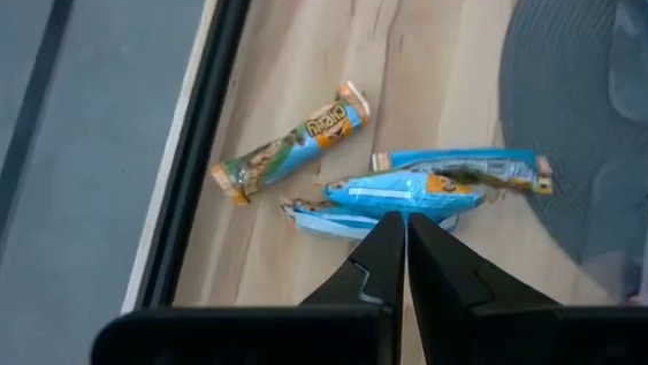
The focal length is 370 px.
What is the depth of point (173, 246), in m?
0.299
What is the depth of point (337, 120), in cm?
29.1
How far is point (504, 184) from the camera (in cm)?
27.5
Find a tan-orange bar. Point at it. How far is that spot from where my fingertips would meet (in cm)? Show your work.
Where the fingertips would meet: at (405, 227), depth ≈ 11.0 cm
Tan-orange bar: at (294, 145), depth ≈ 28.7 cm
Ahead = object depth - fingertip depth = 28.7 - 11.0 = 17.7 cm
Right of the fingertips ≈ -6.9 cm
Down from the fingertips ≈ -3.2 cm
Total distance = √(ahead² + right² + down²) = √(17.7² + (-6.9)² + (-3.2)²) = 19.3 cm
